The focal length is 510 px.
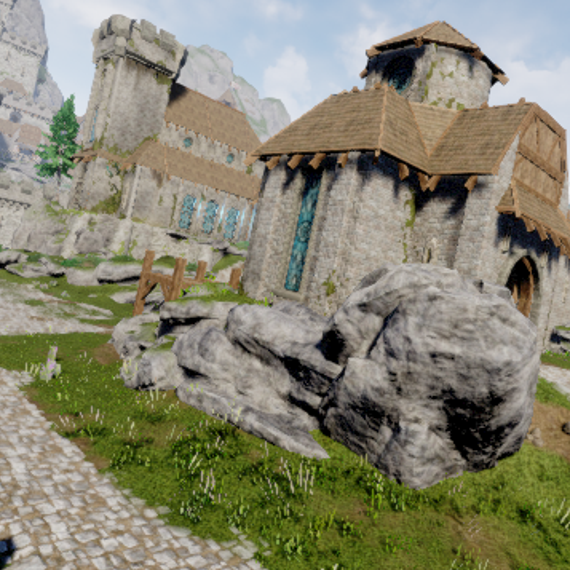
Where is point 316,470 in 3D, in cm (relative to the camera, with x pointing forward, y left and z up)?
(1355, -85, -480)

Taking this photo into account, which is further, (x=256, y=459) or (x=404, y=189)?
(x=404, y=189)

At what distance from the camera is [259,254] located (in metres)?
20.7

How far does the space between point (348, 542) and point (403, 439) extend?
2.88 metres

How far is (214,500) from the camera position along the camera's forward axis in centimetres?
1177

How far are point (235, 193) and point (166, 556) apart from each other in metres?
52.6

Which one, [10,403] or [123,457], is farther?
[10,403]

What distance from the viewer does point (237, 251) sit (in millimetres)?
55668

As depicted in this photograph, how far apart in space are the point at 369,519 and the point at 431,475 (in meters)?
2.26

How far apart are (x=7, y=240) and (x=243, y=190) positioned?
1510 inches

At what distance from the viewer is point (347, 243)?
17.5m

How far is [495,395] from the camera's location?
11.9m

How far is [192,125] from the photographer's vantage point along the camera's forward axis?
2300 inches

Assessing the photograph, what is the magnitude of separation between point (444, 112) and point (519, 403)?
495 inches

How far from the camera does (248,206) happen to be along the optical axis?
201 feet

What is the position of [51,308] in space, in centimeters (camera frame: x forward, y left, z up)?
(3345, 1487, -145)

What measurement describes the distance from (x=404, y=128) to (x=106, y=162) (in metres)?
41.9

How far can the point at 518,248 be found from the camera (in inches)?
726

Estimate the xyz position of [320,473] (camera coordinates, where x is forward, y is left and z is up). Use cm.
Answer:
(1321, -91, -476)

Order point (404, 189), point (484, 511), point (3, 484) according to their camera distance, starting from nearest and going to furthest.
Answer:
point (3, 484) < point (484, 511) < point (404, 189)

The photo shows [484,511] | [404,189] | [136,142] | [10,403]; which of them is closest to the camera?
[484,511]

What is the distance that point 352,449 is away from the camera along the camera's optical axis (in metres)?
14.2

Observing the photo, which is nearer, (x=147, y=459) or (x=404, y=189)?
(x=147, y=459)
